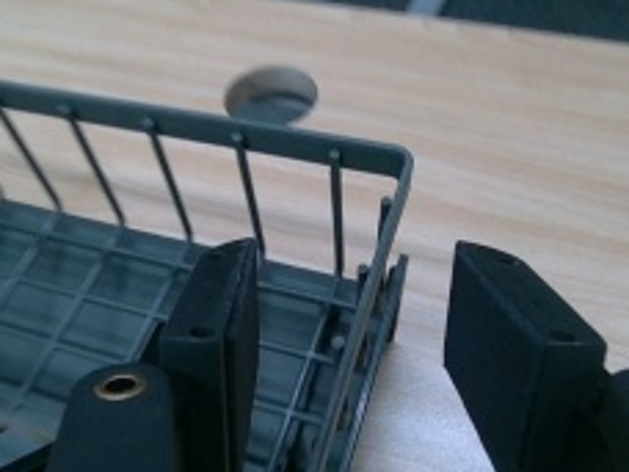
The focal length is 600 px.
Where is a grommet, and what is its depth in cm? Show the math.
Location: (274, 89)
Edge pixels: (224, 96), (315, 96)
Apparent size = 315 - 224 = 91 px
Physical size ≈ 4.9 cm
Depth = focal length · physical size / apparent size = 600 · 4.9 / 91 = 32.3 cm
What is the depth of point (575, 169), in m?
0.274
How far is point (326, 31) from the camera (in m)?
0.344
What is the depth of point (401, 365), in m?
0.228
